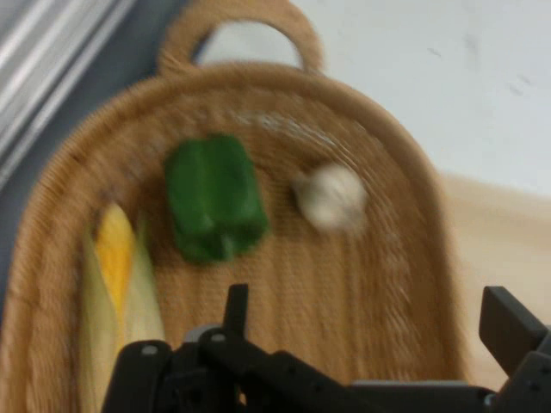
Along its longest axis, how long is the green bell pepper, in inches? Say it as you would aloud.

Three inches.

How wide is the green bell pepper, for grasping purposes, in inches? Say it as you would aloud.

Two inches.

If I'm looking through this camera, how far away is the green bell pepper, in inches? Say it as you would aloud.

Thirteen inches.

